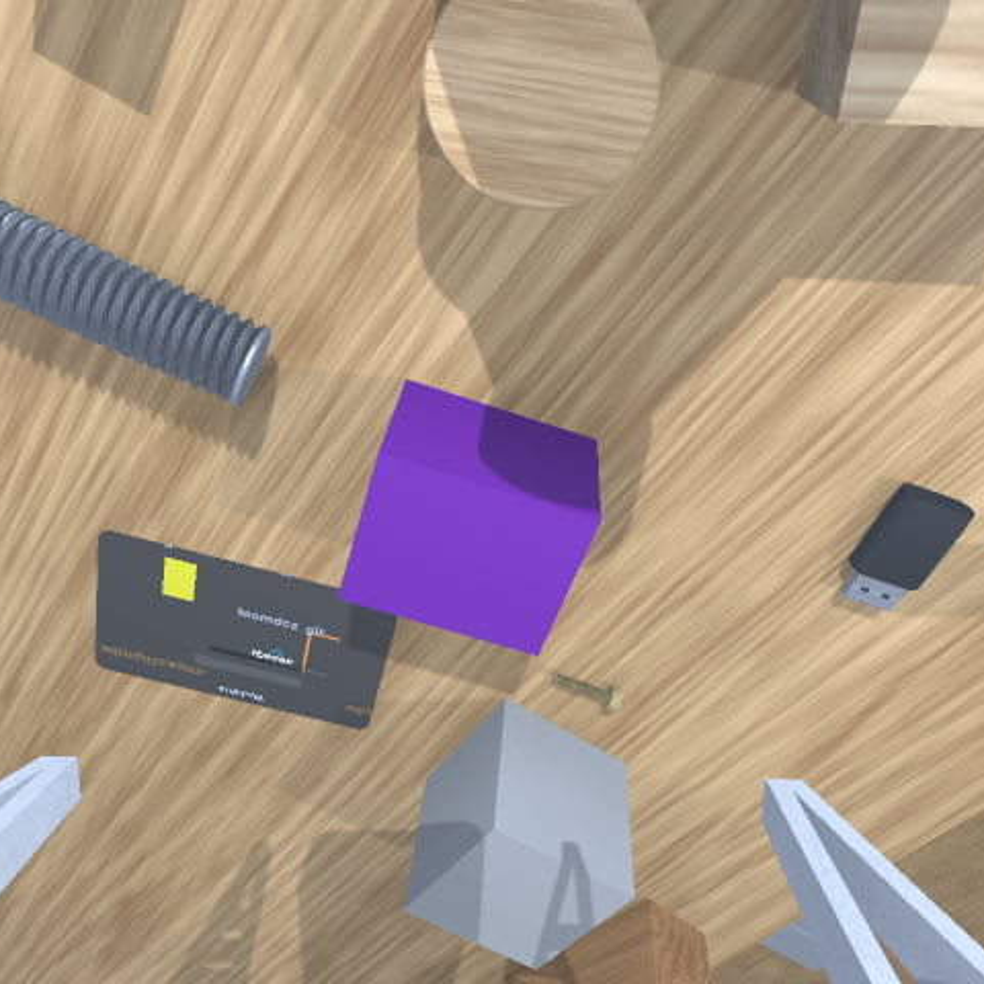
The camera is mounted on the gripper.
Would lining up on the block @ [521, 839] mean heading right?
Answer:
yep
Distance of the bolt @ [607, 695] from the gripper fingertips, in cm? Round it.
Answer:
17
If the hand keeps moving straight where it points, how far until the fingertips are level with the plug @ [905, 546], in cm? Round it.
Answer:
13
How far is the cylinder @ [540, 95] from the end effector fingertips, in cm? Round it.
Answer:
12
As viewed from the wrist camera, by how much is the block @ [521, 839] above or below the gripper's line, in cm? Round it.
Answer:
down 9
